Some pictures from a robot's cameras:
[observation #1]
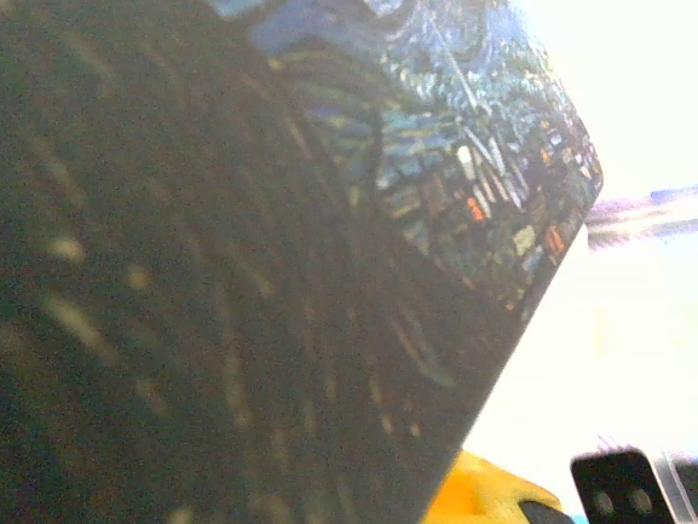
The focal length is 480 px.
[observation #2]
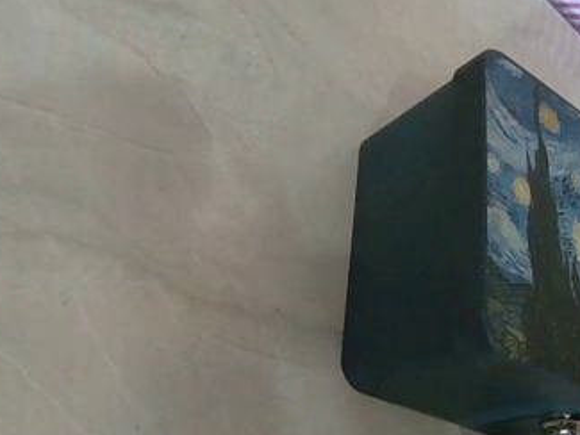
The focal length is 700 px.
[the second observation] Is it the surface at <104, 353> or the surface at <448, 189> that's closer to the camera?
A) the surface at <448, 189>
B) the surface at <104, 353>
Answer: B)
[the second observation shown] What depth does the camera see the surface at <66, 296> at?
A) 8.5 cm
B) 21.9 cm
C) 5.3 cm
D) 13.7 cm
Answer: B)
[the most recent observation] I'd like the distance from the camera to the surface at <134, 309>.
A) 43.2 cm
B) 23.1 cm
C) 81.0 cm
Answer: B)
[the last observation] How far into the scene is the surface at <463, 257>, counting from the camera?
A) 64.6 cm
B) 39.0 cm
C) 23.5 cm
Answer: C)
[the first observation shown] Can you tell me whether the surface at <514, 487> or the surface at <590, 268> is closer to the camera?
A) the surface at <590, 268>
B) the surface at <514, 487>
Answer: B)
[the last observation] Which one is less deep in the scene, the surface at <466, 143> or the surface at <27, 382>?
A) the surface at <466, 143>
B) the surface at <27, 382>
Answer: B)
